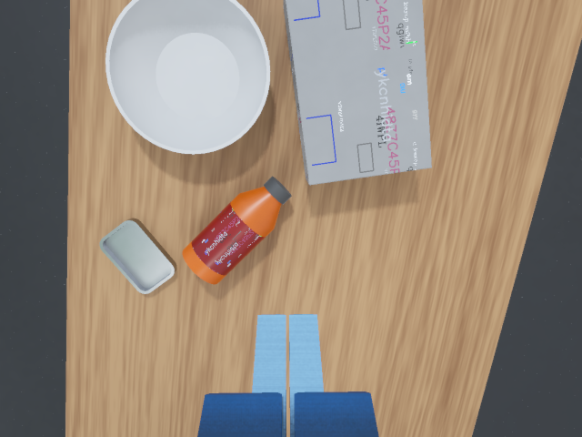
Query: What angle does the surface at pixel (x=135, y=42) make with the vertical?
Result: 39 degrees
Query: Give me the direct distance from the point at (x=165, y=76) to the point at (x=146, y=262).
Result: 21cm
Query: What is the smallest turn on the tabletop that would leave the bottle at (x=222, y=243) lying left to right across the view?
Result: 45 degrees
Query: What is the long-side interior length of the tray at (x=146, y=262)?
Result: 8cm
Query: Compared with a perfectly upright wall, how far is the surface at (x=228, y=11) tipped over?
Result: 30 degrees
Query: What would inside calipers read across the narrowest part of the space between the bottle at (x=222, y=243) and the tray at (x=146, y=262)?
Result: 3cm
